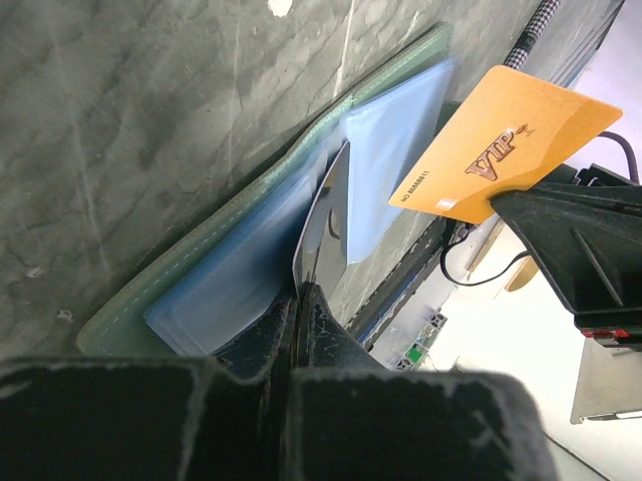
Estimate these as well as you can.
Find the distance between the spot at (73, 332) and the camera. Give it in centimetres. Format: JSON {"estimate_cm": 9.0}
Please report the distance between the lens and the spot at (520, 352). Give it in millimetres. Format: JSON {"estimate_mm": 1662}
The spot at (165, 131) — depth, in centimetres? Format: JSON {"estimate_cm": 8.1}
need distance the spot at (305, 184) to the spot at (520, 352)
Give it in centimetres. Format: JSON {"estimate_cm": 182.6}
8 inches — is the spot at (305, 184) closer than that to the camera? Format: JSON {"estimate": true}
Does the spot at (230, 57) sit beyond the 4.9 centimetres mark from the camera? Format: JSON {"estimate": true}
